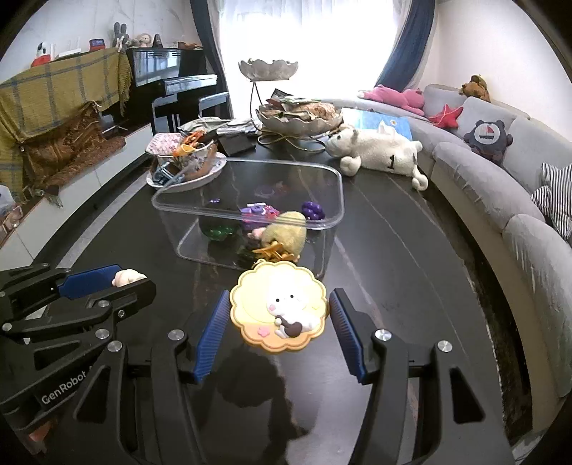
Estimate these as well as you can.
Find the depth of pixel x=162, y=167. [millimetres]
around 403mm
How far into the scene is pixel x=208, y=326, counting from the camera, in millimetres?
around 83mm
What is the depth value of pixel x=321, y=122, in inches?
around 21.7in
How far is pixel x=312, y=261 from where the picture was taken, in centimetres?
around 27.5cm
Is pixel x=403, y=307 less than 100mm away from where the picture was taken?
no
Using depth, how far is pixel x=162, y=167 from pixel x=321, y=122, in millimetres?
around 428mm
